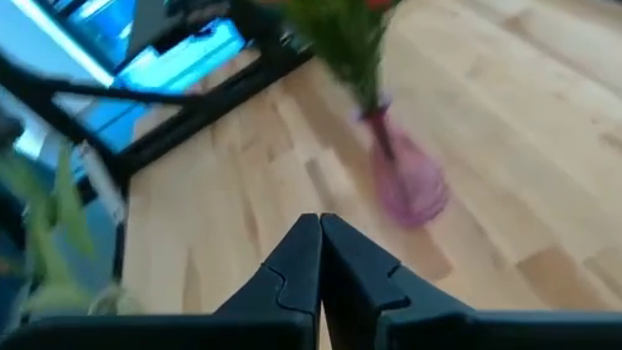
**Question:** Estimate how far from the lens the spot at (509, 207) is.
**Answer:** ~38.7 cm

**Question:** Estimate how far from the lens the spot at (314, 296) is.
**Answer:** ~6.5 cm

**Question:** Estimate how far from the lens the spot at (288, 247) is.
**Answer:** ~8.3 cm

**Question:** Estimate how far from the lens the spot at (263, 34) is.
**Answer:** ~64.9 cm

**Question:** Estimate how far from the lens the spot at (27, 186) is.
**Answer:** ~29.2 cm

**Question:** Estimate how far from the lens the spot at (76, 210) is.
**Answer:** ~30.6 cm

**Question:** What's the depth to the spot at (291, 63)?
**Answer:** ~69.6 cm

